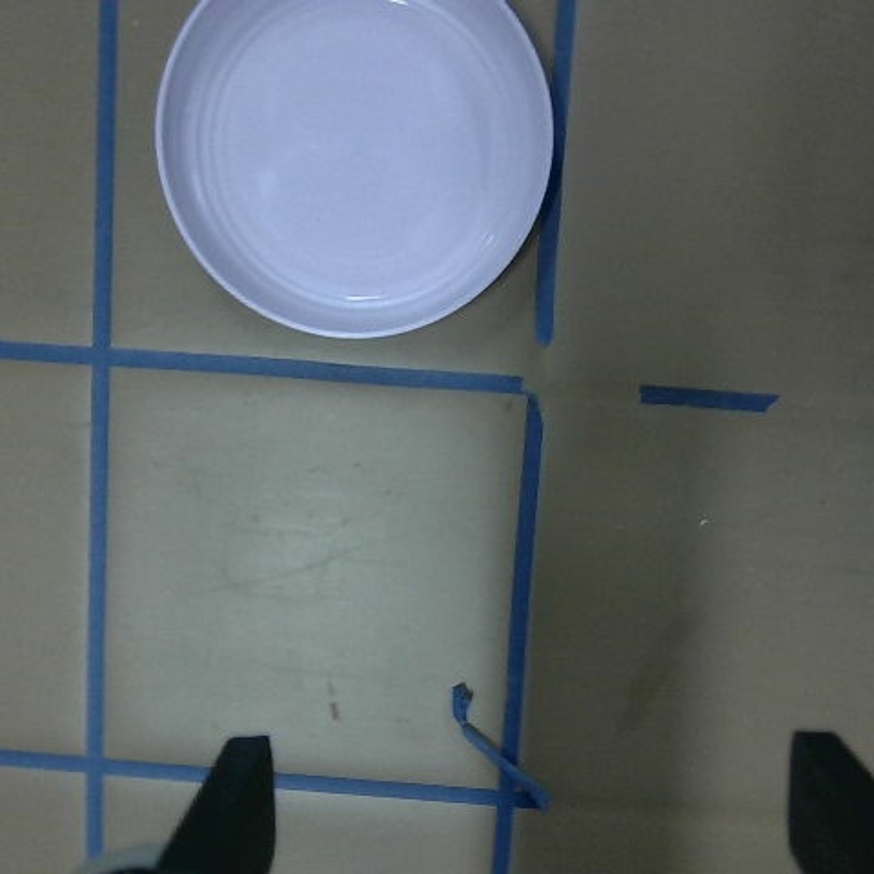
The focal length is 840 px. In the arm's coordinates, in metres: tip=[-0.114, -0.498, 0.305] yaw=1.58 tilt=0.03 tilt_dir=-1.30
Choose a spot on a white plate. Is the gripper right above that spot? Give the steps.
White plate: pixel (354, 164)
Spot straight below the gripper: (509, 480)
Error right in the picture ≈ -0.081 m
Error up in the picture ≈ 0.171 m
Picture right, in the arm's axes = (cos(yaw), sin(yaw)) = (cos(1.58), sin(1.58)) = (-0.009, 1.000)
Picture up, in the arm's axes = (-sin(yaw), cos(yaw)) = (-1.000, -0.009)
Move = error right × picture right + error up × picture up = -0.081 × (-0.009, 1.000) + 0.171 × (-1.000, -0.009) = (-0.170, -0.083) m
Target = tip + move = (-0.114, -0.498) + (-0.170, -0.083) = (-0.284, -0.581) m
Length of the move = √((-0.170)² + (-0.083)²) = 0.189 m
Lined up (within 0.02 m)? 0.189 ≥ 0.02, so no
